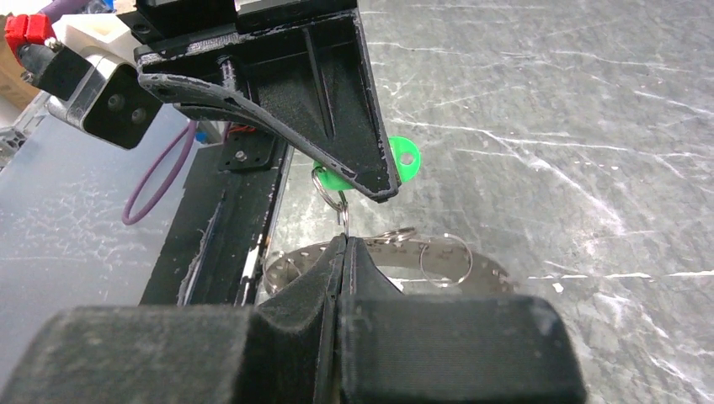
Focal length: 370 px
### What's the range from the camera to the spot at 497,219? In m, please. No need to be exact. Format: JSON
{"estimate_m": 0.32}

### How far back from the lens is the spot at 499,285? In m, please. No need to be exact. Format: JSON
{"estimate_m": 0.29}

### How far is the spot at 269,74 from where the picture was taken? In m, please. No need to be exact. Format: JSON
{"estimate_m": 0.17}

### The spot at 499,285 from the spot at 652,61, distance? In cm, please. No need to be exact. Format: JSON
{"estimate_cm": 30}

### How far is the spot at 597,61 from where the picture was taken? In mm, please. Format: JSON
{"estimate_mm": 398}

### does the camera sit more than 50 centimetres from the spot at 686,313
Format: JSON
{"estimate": false}

